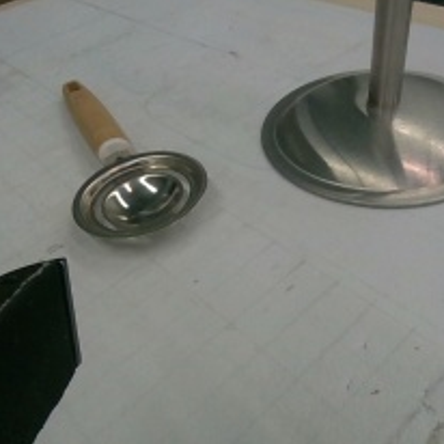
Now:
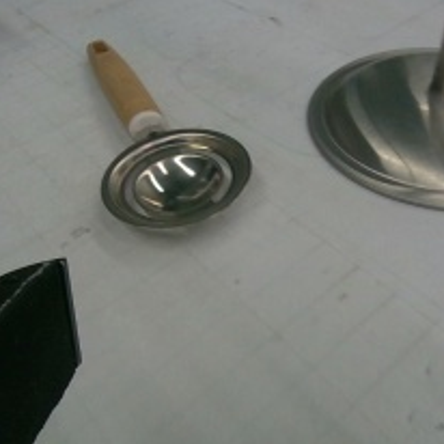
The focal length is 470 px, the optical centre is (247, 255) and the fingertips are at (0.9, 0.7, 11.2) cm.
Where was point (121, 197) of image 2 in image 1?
[91, 214]
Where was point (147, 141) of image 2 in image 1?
[114, 164]
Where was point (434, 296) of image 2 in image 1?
[372, 281]
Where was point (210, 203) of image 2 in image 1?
[170, 214]
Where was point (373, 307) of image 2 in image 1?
[317, 294]
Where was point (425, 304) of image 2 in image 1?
[364, 289]
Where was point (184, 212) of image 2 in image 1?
[147, 224]
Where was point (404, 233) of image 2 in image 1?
[347, 230]
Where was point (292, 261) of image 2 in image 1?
[245, 261]
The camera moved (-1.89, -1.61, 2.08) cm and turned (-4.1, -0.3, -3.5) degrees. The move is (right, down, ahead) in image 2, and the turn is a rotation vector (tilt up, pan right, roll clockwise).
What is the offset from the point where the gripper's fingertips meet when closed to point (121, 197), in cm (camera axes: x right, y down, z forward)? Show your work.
Match in image 1: (91, 214)
Lens distortion: small
Corrected for the turn = (91, 214) rotated by (4.1, 0.3, 3.5) degrees = (96, 170)
Disparity in y = 170 - 197 = -27 px
Pixels from centre = 170 - 255 = -85 px
Depth = (focal length * move down - pixels from centre * move ahead) / disparity = (470 * (-1.61) - (-85) * 2.08) / (-27) = (-756.7 - (-176.8)) / (-27) = -579.9 / (-27) = 21.5 cm
Right of the camera = (x - centre x) * depth / focal length = (121 - 247) * 21.5 / 470 = -5.8 cm
Down from the camera = (y - centre y) * depth / focal length = (197 - 255) * 21.5 / 470 = -2.7 cm
Offset = (right, down, depth) - fingertips = (-5.8, -2.7, 21.5) - (0.9, 0.7, 11.2) = (-6.7, -3.4, 10.3) cm
Between the fingers? no
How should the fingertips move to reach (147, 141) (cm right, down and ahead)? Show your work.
Match in image 1: (114, 164)
Lens distortion: small
Corrected for the turn = (114, 164) rotated by (4.1, 0.3, 3.5) degrees = (121, 121)
Disparity in x = 121 - 147 = -26 px
Pixels from centre = 121 - 247 = -126 px
Depth = (focal length * move right - pixels from centre * move ahead) / disparity = (470 * (-1.89) - (-126) * 2.08) / (-26) = (-888.3 - (-262.08)) / (-26) = -626.22 / (-26) = 24.1 cm
Right of the camera = (x - centre x) * depth / focal length = (147 - 247) * 24.1 / 470 = -5.1 cm
Down from the camera = (y - centre y) * depth / focal length = (141 - 255) * 24.1 / 470 = -5.8 cm
Offset = (right, down, depth) - fingertips = (-5.1, -5.8, 24.1) - (0.9, 0.7, 11.2) = (-6.0, -6.5, 12.9) cm
Between the fingers? no
